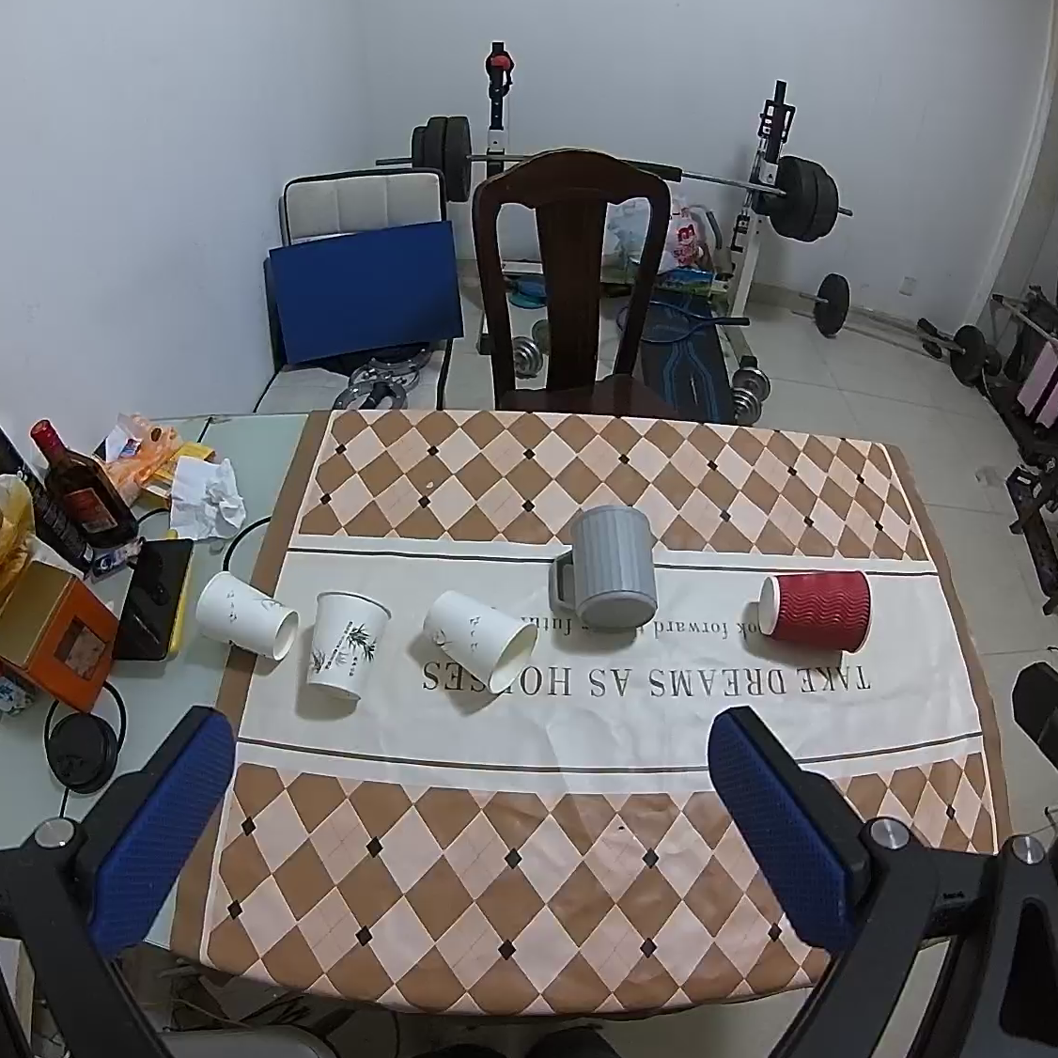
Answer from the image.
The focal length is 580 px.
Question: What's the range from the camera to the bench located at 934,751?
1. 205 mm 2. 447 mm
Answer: 2

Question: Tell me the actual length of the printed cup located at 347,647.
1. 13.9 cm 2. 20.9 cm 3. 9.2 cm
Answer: 3

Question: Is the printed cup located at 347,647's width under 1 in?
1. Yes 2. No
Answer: 2

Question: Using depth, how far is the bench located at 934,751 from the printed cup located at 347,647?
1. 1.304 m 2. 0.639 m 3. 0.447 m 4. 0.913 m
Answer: 2

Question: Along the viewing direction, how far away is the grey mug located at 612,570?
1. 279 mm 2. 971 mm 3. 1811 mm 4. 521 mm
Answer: 4

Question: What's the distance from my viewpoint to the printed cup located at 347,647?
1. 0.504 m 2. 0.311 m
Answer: 1

